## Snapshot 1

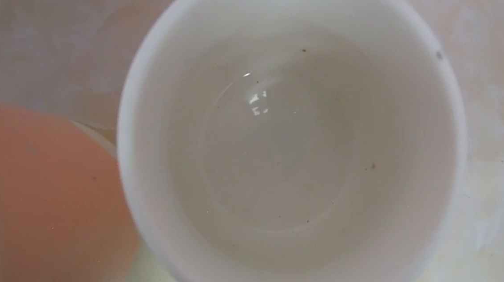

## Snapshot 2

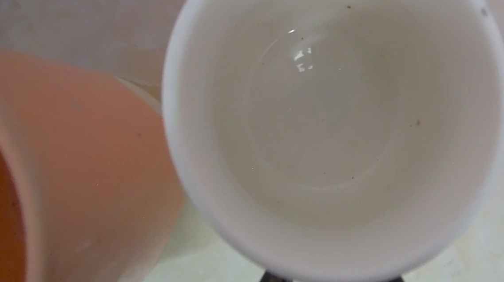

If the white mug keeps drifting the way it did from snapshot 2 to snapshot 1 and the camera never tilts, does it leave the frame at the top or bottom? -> bottom
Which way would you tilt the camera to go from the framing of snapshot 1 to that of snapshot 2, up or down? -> down
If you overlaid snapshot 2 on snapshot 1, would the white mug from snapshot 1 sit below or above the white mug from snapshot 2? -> below
